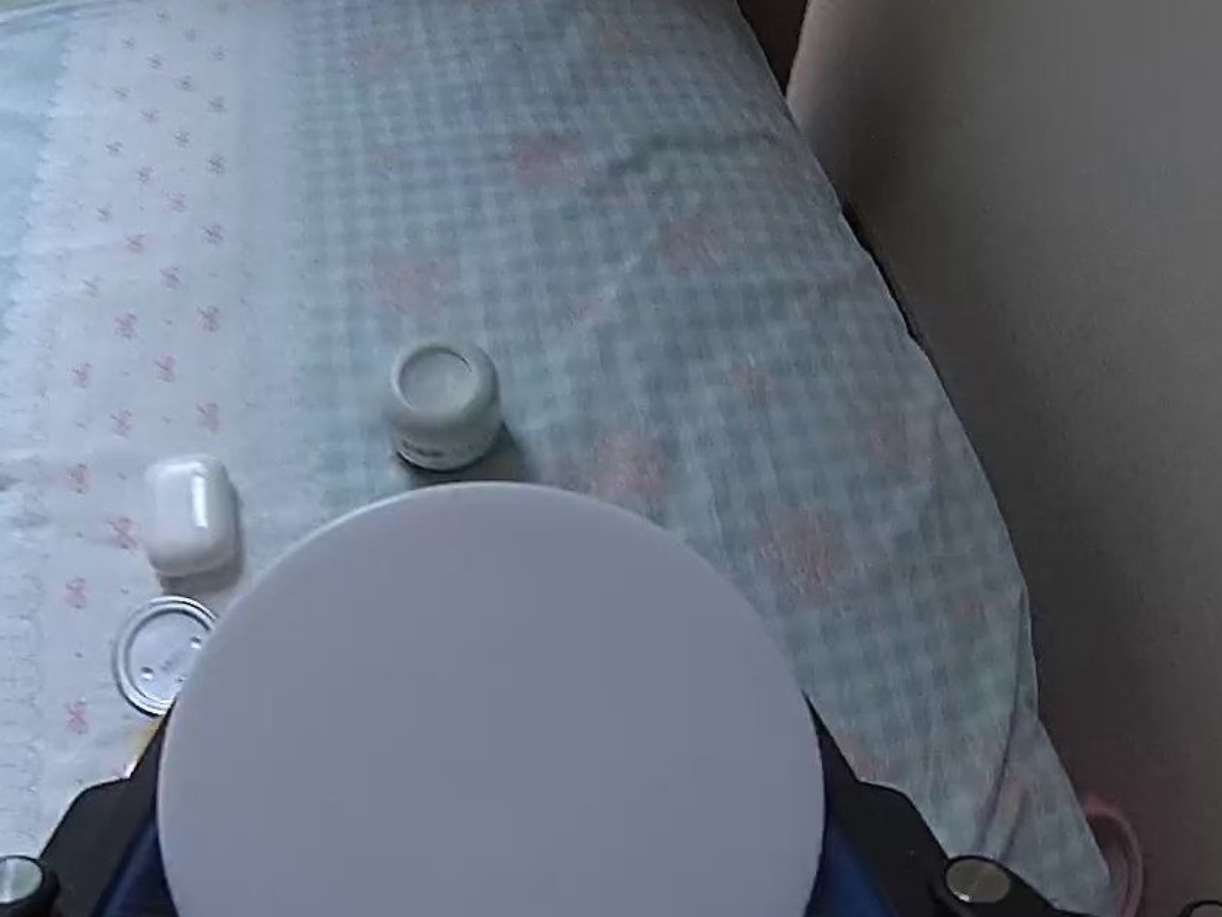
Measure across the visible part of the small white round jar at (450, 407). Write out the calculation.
Physical size ≈ 5.1 cm
Edges: (386, 414), (500, 402)
Size in the image = √((500 - 386)² + (414 - 402)²) = 115 px
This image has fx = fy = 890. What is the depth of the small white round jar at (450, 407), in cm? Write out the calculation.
Distance from the camera = focal length × physical size / size in the image = 890 × 5.1 / 115 = 39.5 cm
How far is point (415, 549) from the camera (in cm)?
8.8
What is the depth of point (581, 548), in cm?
8.8
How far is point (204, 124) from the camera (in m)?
0.538
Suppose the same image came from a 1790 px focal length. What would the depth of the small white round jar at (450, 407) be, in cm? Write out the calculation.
Distance from the camera = focal length × physical size / size in the image = 1790 × 5.1 / 115 = 79.4 cm
